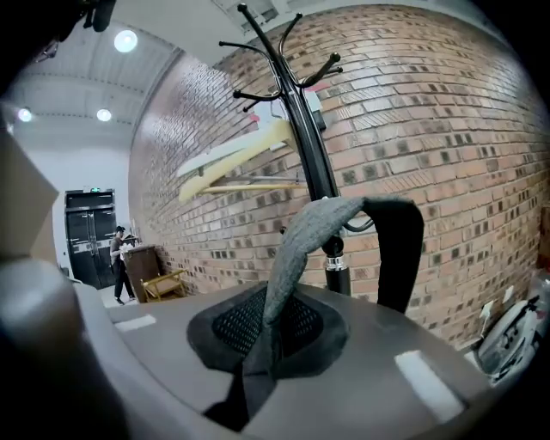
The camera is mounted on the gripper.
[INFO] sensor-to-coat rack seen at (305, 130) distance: 0.223 m
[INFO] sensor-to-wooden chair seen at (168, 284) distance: 0.927 m
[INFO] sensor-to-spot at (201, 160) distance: 0.172 m
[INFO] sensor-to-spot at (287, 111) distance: 0.243 m
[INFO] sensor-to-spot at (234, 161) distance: 0.194 m
